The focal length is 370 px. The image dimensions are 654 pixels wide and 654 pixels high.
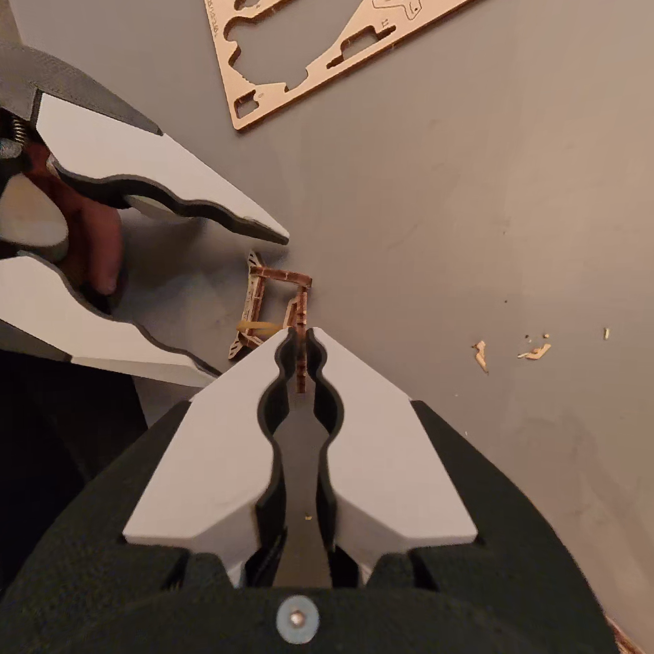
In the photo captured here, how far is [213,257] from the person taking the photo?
20.3cm

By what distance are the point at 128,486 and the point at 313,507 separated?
11.9 centimetres

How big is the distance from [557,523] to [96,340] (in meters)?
0.19

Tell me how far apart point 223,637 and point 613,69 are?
0.21 metres

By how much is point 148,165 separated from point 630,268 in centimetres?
18.6

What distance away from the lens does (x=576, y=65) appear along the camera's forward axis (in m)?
0.16

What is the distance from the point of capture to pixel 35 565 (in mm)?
51

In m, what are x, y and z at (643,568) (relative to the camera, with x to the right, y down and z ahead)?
(0.111, 0.087, 0.129)

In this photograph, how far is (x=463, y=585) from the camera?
54mm

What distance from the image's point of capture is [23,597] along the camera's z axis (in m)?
0.05

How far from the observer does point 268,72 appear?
20.7 cm

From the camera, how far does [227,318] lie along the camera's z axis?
7.67 inches

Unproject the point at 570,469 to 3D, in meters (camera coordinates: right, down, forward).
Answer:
(0.091, 0.055, 0.141)

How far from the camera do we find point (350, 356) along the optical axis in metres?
0.11

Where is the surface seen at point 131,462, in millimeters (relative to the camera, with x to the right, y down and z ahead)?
(-42, 29, 71)

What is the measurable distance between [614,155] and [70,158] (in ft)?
0.66

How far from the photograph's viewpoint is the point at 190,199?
0.15m

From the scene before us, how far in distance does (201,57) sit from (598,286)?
0.765ft
